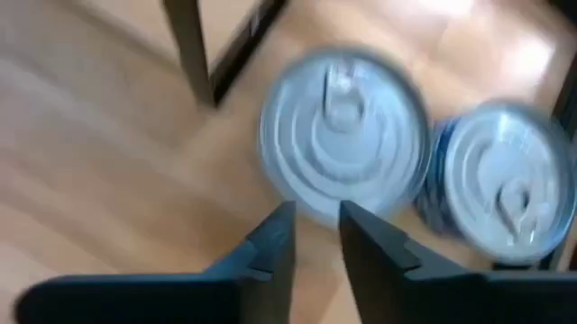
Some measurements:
Give the 3D distance separating the point at 43,178 and the point at 395,209. Answer: about 17.3 cm
Find the difference in distance from the camera, the point at 440,83 versus the point at 361,180. Answer: about 5.2 cm
Tell me the distance from the camera to the point at 97,97. Answer: about 15.0 cm
